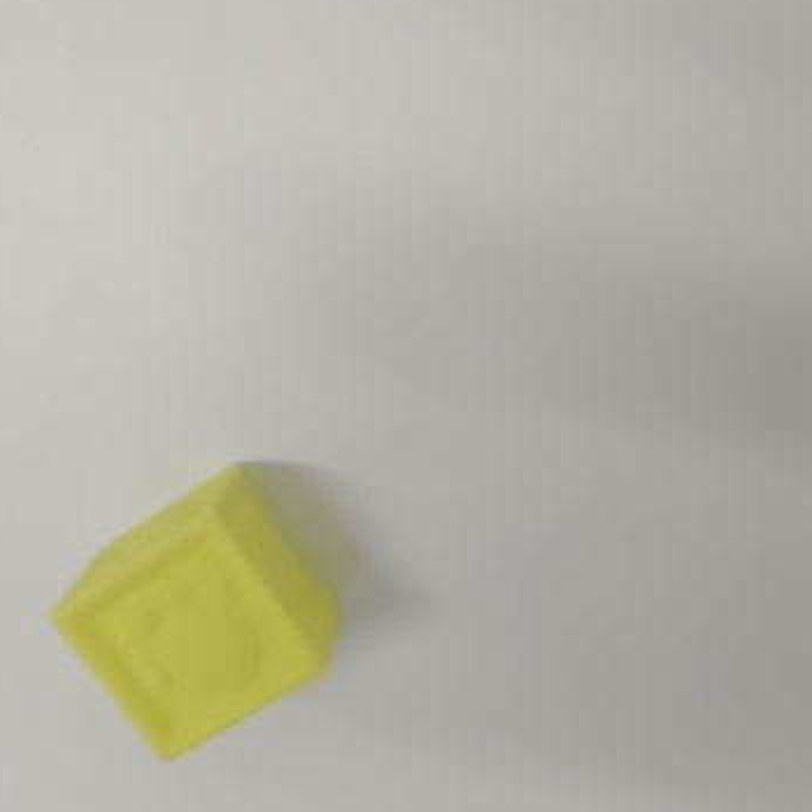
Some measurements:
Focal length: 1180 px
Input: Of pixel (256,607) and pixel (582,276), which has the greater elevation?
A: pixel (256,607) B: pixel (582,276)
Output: A
